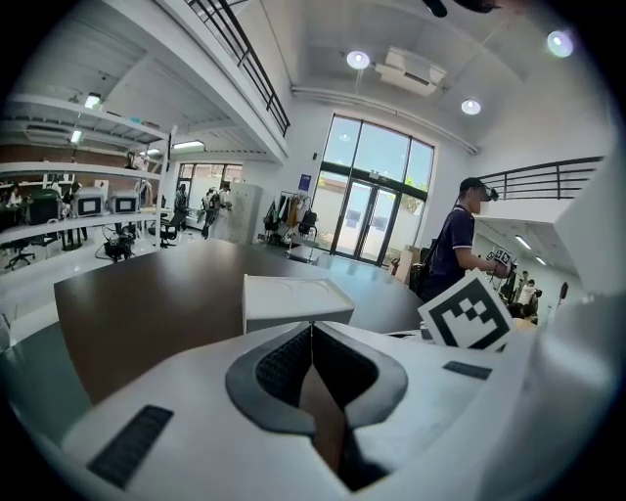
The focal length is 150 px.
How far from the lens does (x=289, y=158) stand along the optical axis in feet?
13.028

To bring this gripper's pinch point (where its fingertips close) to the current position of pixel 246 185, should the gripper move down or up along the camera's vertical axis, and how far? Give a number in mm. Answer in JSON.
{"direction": "up", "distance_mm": 1814}

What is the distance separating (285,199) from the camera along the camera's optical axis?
153.92 inches

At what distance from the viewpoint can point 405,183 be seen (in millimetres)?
3977

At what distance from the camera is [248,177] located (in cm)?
414.1

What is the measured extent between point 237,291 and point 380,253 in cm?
475.9

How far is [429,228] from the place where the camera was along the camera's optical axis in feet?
13.025

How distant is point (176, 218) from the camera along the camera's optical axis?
104.26 inches

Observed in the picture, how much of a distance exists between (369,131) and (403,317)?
5.313m

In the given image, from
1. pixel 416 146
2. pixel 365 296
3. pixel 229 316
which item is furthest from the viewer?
pixel 416 146

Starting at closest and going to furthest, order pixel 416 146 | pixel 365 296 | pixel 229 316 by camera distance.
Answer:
pixel 229 316, pixel 365 296, pixel 416 146

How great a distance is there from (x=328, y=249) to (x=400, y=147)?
4.086 metres

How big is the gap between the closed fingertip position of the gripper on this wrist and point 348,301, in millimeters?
248

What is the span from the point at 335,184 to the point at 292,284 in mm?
4418

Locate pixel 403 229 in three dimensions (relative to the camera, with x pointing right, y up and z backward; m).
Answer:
(2.889, 0.589, -4.264)

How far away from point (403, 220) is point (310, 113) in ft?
14.572

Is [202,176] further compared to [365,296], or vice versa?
[202,176]

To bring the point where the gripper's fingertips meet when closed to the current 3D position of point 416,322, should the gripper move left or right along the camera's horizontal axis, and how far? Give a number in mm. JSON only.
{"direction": "right", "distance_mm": 357}

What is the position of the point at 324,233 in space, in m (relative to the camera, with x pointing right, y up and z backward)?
(0.351, 0.452, -4.541)

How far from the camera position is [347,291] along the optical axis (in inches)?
21.75

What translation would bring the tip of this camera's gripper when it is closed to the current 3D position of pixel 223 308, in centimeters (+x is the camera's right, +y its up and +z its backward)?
(-22.3, -9.3, -19.9)

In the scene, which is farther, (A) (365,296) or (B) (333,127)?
(B) (333,127)

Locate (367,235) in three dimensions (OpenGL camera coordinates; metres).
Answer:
(1.702, 0.394, -4.453)

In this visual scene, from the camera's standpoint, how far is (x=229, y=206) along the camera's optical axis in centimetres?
364.6

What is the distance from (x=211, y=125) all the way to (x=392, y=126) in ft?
16.280

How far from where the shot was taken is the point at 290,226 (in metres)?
3.871
